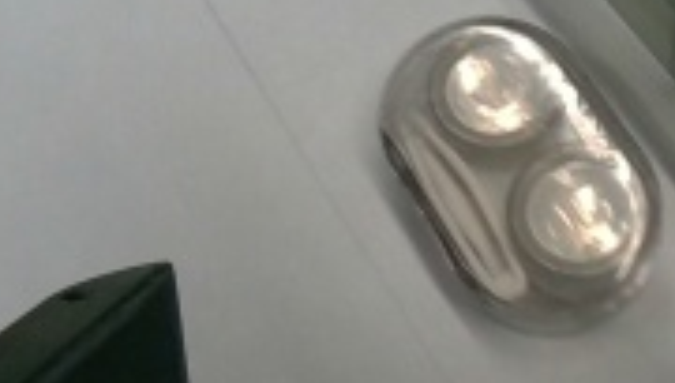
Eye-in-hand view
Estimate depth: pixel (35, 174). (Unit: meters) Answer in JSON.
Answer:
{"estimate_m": 0.202}
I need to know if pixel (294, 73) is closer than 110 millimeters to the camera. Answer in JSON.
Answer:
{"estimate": false}
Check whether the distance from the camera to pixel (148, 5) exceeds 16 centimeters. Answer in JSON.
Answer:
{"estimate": true}
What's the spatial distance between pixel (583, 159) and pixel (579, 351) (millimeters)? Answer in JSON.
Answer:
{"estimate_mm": 37}
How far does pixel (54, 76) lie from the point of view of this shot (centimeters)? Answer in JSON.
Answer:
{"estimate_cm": 21.0}
